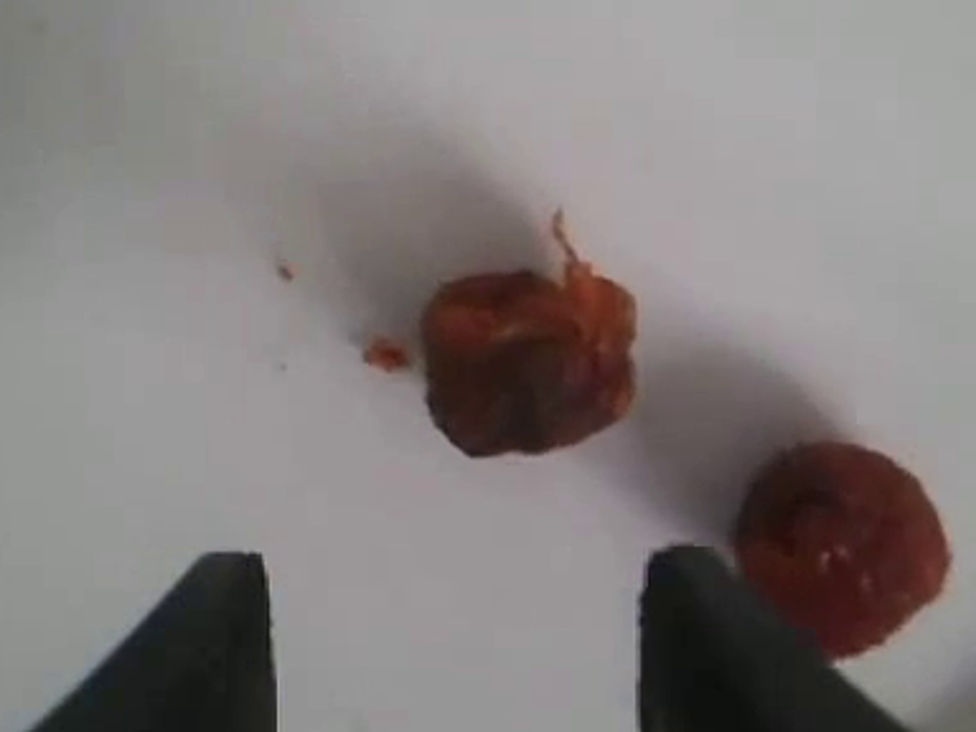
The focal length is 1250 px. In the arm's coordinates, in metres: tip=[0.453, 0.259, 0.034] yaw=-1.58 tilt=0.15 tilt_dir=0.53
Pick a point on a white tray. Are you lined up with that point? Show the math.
White tray: at (865, 31)
Going straight down, the gripper lands at: (479, 463)
Gap right in the image ≈ 0.045 m
Gap up in the image ≈ 0.057 m
Image right, in the arm's axes = (cos(yaw), sin(yaw)) = (cos(-1.58), sin(-1.58)) = (-0.009, -1.000)
Image up, in the arm's axes = (-sin(yaw), cos(yaw)) = (1.000, -0.009)
Move = gap right × image right + gap up × image up = 0.045 × (-0.009, -1.000) + 0.057 × (1.000, -0.009) = (0.057, -0.046) m
New position = tip + move = (0.453, 0.259) + (0.057, -0.046) = (0.510, 0.213) m
Distance to move = √(0.057² + (-0.046)²) = 0.073 m
Lined up (within 0.02 m)? 0.073 ≥ 0.02, so no
